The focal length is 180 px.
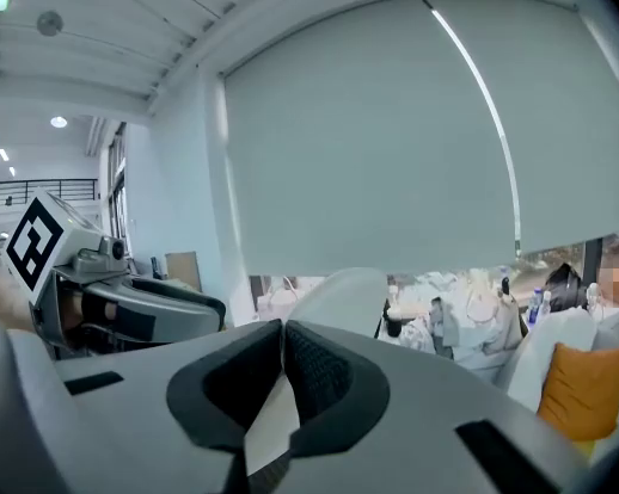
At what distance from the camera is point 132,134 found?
1.61 m

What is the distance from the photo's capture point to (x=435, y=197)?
0.80 metres

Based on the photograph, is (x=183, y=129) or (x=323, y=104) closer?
(x=323, y=104)

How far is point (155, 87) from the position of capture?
1.08 m

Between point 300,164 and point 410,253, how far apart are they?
0.80 metres

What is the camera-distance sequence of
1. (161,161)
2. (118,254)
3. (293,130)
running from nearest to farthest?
(118,254), (293,130), (161,161)

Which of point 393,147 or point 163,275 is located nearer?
point 393,147

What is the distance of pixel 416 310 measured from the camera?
1089mm

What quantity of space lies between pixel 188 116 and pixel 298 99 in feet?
3.19

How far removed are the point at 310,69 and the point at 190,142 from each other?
1.05 meters

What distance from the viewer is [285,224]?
1142 mm

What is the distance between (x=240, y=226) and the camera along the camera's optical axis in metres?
1.28

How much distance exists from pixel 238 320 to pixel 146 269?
64.51 inches

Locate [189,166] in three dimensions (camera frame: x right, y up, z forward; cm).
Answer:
(-94.3, 64.0, 115.7)

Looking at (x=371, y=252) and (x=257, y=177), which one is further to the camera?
(x=257, y=177)

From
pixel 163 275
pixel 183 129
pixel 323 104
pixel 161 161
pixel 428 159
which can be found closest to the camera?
pixel 428 159

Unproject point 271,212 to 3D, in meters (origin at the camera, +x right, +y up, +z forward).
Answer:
(-0.248, 0.227, 1.163)

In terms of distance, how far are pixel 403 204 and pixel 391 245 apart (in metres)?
0.22

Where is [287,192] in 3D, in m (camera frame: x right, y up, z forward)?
(-0.135, 0.342, 1.093)

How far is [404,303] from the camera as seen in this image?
1204 mm

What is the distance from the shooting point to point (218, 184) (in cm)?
114.1

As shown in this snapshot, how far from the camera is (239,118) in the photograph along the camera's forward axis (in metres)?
1.12

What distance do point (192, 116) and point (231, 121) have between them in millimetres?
338
